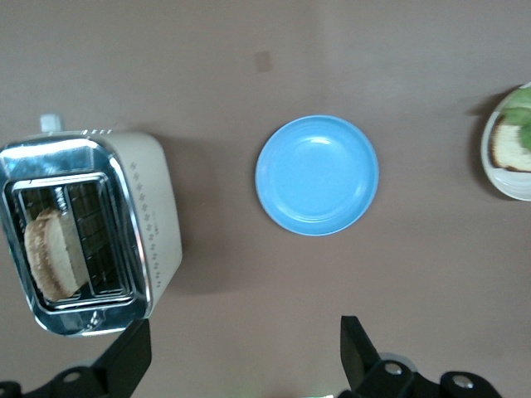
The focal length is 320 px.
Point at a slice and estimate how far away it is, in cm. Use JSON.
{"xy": [56, 259], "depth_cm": 34.4}
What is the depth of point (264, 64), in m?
0.51
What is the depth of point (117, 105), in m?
0.51
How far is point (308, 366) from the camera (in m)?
0.63
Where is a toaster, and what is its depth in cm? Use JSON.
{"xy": [104, 177], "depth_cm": 35.7}
